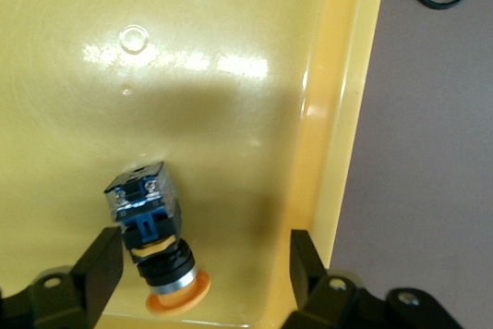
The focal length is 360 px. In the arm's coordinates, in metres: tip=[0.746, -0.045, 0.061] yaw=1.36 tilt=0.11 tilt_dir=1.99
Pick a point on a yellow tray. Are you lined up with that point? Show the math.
Yellow tray: at (212, 30)
Where the gripper would land: (205, 205)
Offset right in the picture ≈ 0.006 m
Offset up in the picture ≈ 0.109 m
Picture right, in the arm's axes = (cos(yaw), sin(yaw)) = (cos(1.36), sin(1.36)) = (0.209, 0.978)
Picture up, in the arm's axes = (-sin(yaw), cos(yaw)) = (-0.978, 0.209)
Move = offset right * picture right + offset up * picture up = 0.006 * (0.209, 0.978) + 0.109 * (-0.978, 0.209) = (-0.105, 0.029) m
Goal = tip + move = (0.746, -0.045) + (-0.105, 0.029) = (0.641, -0.016) m
Distance to move = sqrt((-0.105)^2 + 0.029^2) = 0.109 m
Lined up (within 0.02 m)? 0.109 >= 0.02, so no
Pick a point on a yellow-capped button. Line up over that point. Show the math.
Yellow-capped button: at (151, 237)
Where the gripper would land: (205, 205)
Offset right in the picture ≈ -0.029 m
Offset up in the picture ≈ -0.005 m
Picture right, in the arm's axes = (cos(yaw), sin(yaw)) = (cos(1.36), sin(1.36)) = (0.209, 0.978)
Picture up, in the arm's axes = (-sin(yaw), cos(yaw)) = (-0.978, 0.209)
Move = offset right * picture right + offset up * picture up = -0.029 * (0.209, 0.978) + (-0.005) * (-0.978, 0.209) = (-0.001, -0.029) m
Goal = tip + move = (0.746, -0.045) + (-0.001, -0.029) = (0.745, -0.074) m
Distance to move = sqrt((-0.001)^2 + (-0.029)^2) = 0.029 m
Already lined up (within 0.02 m)? 0.029 >= 0.02, so no
